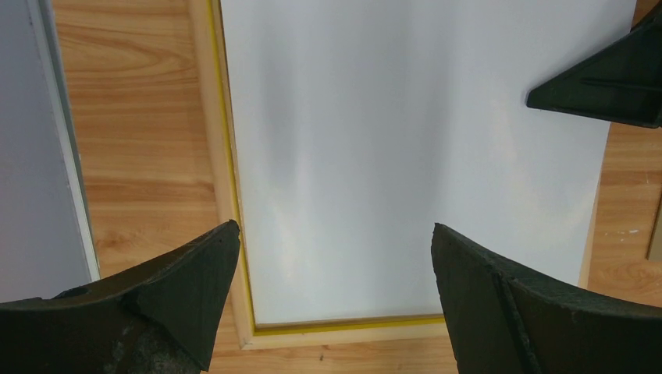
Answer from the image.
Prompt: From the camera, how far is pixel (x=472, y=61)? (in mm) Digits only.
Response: 286

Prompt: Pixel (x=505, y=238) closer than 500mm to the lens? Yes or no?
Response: Yes.

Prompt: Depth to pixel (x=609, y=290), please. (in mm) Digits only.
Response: 340

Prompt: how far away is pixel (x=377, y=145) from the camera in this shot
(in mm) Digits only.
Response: 300

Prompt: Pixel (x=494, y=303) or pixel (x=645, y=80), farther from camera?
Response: pixel (x=645, y=80)

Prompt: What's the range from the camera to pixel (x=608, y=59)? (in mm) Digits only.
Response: 227

